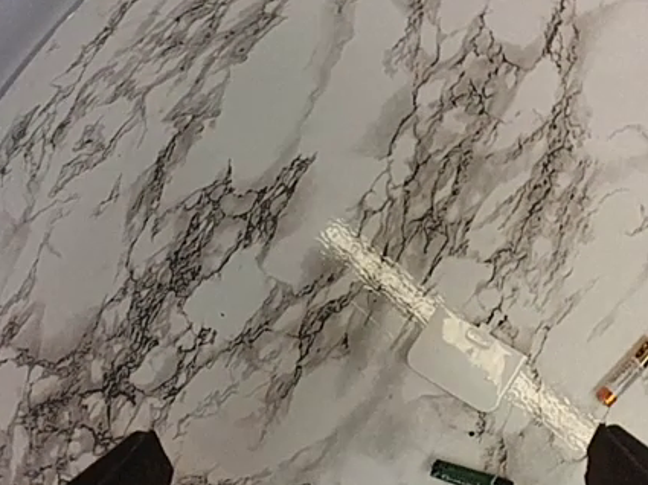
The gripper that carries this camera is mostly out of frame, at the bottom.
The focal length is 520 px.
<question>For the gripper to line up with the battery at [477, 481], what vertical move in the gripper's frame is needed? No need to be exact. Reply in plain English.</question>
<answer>Nudge it 14 cm down.</answer>
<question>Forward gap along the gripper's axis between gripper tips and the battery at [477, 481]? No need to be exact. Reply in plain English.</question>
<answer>Around 9 cm to go.</answer>
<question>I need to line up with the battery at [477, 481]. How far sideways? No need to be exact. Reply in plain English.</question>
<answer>Looks like 5 cm to the right.</answer>
